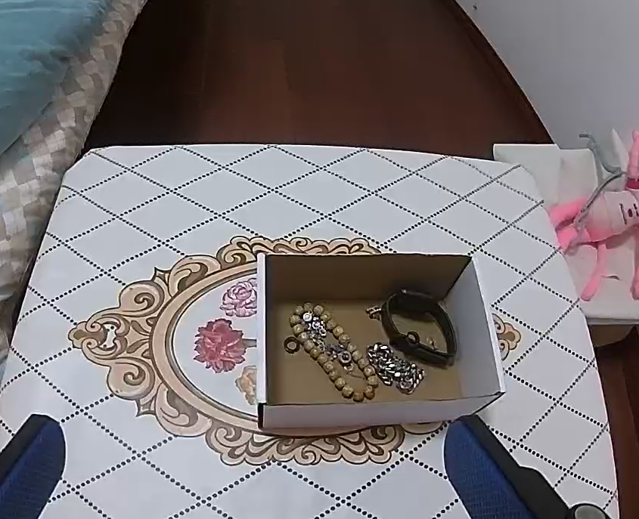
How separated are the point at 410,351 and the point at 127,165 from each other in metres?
0.353

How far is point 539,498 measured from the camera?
0.249 feet

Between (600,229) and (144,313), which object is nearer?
(144,313)

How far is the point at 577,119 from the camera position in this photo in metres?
1.038

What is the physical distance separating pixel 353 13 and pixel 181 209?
148.5 cm

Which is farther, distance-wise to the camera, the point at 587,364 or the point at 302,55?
the point at 302,55

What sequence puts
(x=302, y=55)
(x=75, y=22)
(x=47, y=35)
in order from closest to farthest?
1. (x=47, y=35)
2. (x=75, y=22)
3. (x=302, y=55)

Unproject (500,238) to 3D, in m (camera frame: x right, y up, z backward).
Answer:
(0.196, 0.024, -0.474)

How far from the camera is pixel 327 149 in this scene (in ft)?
1.688

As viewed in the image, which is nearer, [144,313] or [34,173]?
[144,313]

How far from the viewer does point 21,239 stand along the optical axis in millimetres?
425

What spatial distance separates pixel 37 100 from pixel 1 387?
341 millimetres

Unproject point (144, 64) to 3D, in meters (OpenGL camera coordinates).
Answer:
(-0.533, 0.627, -1.300)

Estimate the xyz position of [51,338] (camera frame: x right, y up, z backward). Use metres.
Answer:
(-0.234, -0.068, -0.354)

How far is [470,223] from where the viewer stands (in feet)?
1.575

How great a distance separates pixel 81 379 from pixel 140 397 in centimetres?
5.5

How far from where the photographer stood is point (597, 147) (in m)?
0.912

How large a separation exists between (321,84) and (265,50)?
0.812 feet

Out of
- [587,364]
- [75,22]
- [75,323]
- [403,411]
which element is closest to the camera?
[403,411]

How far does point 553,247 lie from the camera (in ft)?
1.564

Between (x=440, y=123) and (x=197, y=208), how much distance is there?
101.4 cm

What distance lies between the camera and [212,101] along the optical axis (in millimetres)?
1215

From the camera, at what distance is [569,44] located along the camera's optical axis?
1008 millimetres
